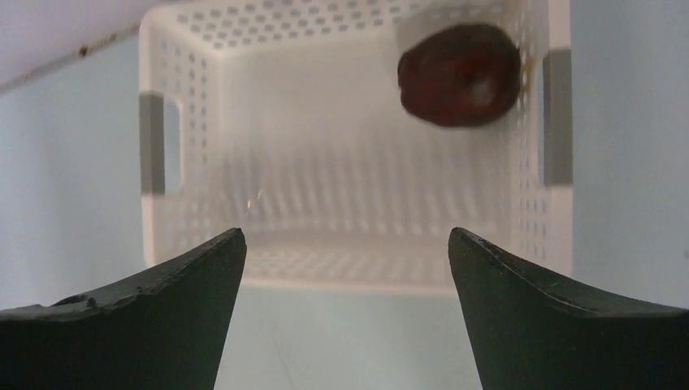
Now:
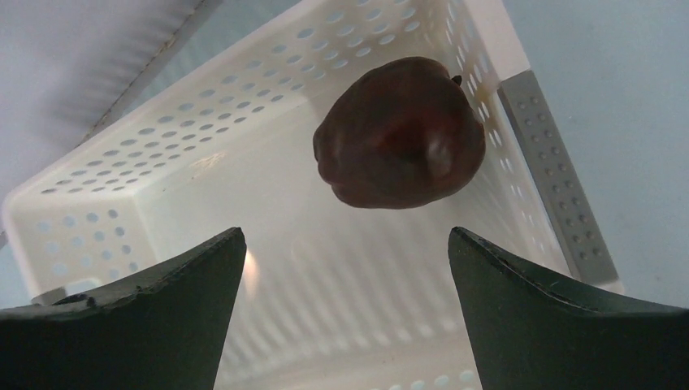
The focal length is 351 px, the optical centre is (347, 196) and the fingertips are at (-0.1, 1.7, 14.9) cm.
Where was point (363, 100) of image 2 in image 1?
[450, 38]
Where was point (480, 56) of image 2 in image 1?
[540, 36]
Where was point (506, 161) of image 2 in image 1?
[522, 120]
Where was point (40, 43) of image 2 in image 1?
out of view
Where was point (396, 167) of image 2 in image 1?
[458, 89]
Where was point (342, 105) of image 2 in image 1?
[433, 38]
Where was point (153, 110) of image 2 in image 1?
out of view
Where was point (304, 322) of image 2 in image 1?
[323, 199]
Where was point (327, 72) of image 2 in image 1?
[422, 18]
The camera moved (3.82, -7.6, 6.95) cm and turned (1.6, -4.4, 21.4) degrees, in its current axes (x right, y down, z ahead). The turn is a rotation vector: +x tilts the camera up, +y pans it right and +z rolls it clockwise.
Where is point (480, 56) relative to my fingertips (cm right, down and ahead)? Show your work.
Match in image 1: (540, 36)
Lens distortion: small
With the camera's turn undone = (540, 36) rotated by (-1.6, 4.4, -21.4) degrees = (500, -24)
Shift in y = -24 − 56 = -80 px
Pixels from centre = -24 − 196 = -220 px
Depth = (focal length × move down − pixels from centre × move ahead) / shift = (351 × (-7.6) − (-220) × 6.95) / (-80) = (-2667.6 − (-1529)) / (-80) = -1138.6 / (-80) = 14.2 cm
Right of the camera = (x − centre x) × depth / focal length = (480 − 347) × 14.2 / 351 = 5.4 cm
Down from the camera = (y − centre y) × depth / focal length = (56 − 196) × 14.2 / 351 = -5.7 cm
From the fingertips = (right, down, depth) − fingertips = (5.4, -5.7, 14.2) − (-0.1, 1.7, 14.9) = (5.5, -7.4, -0.7) cm
Between the fingers? no
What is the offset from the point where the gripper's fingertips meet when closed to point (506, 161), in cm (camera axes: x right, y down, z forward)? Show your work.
Match in image 1: (522, 120)
Lens distortion: small
With the camera's turn undone = (522, 120) rotated by (-1.6, 4.4, -21.4) degrees = (515, 62)
Shift in y = 62 − 161 = -99 px
Pixels from centre = 62 − 196 = -134 px
Depth = (focal length × move down − pixels from centre × move ahead) / shift = (351 × (-7.6) − (-134) × 6.95) / (-99) = (-2667.6 − (-931.3)) / (-99) = -1736.3 / (-99) = 17.5 cm
Right of the camera = (x − centre x) × depth / focal length = (506 − 347) × 17.5 / 351 = 7.9 cm
Down from the camera = (y − centre y) × depth / focal length = (161 − 196) × 17.5 / 351 = -1.7 cm
From the fingertips = (right, down, depth) − fingertips = (7.9, -1.7, 17.5) − (-0.1, 1.7, 14.9) = (8.0, -3.4, 2.6) cm
Between the fingers? no
